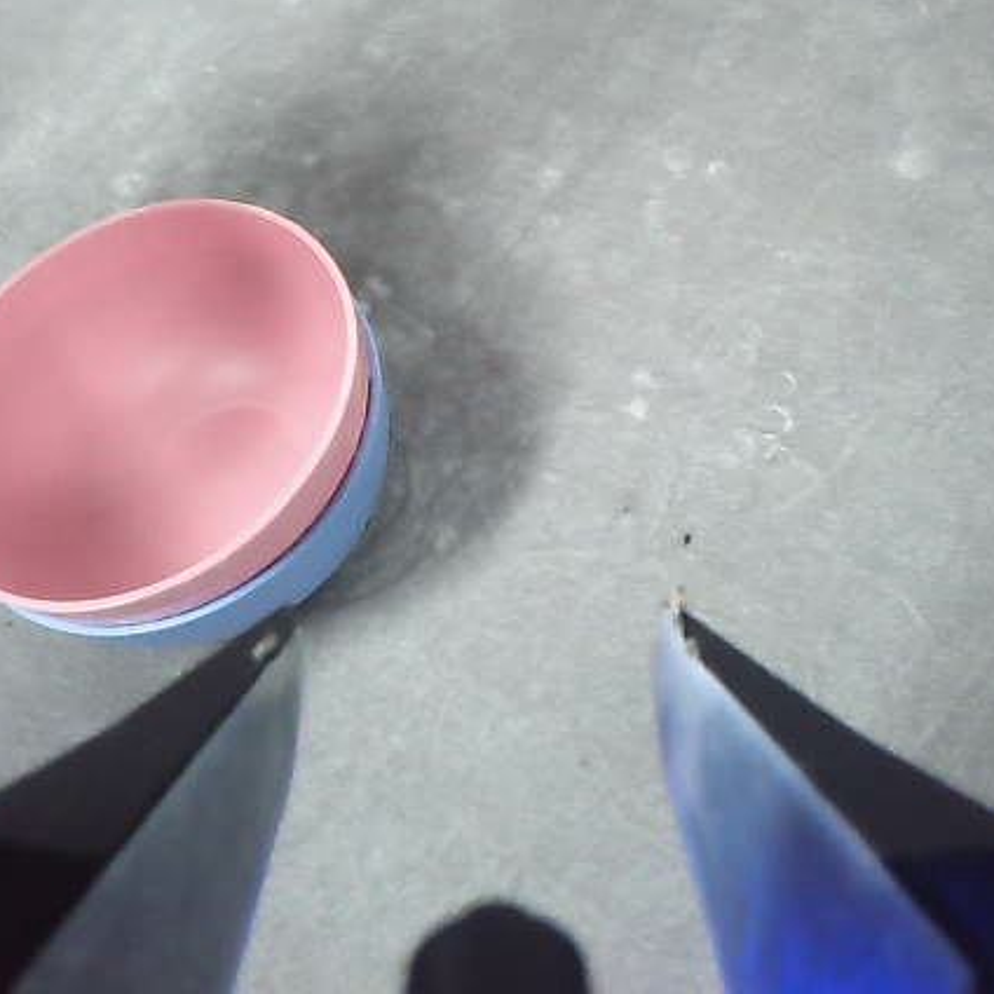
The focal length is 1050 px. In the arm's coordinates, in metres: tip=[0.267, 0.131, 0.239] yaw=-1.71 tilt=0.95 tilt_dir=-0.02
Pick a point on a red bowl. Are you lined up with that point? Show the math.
Red bowl: at (134, 406)
Going straight down, the gripper lands at: (597, 946)
Gap right in the image ≈ -0.166 m
Gap up in the image ≈ 0.185 m
Image right, in the arm's axes = (cos(yaw), sin(yaw)) = (cos(-1.71), sin(-1.71)) = (-0.139, -0.990)
Image up, in the arm's axes = (-sin(yaw), cos(yaw)) = (0.990, -0.139)
Move = gap right * image right + gap up * image up = -0.166 * (-0.139, -0.990) + 0.185 * (0.990, -0.139) = (0.206, 0.139) m
Target = tip + move = (0.267, 0.131) + (0.206, 0.139) = (0.473, 0.270) m
Length of the move = sqrt(0.206^2 + 0.139^2) = 0.249 m
Lined up (within 0.02 m)? 0.249 >= 0.02, so no
